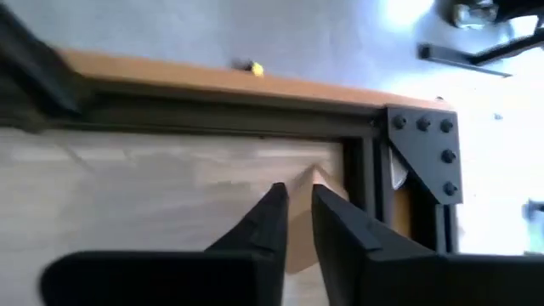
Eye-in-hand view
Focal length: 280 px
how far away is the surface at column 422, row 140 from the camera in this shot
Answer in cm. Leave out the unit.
20.0
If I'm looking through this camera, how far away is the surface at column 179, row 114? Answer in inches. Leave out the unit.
5.6
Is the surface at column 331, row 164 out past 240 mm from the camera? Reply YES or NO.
NO
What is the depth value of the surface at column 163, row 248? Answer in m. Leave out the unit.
0.145
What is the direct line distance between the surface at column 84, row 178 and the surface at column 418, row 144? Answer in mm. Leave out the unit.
210
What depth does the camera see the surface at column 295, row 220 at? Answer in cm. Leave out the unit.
16.5
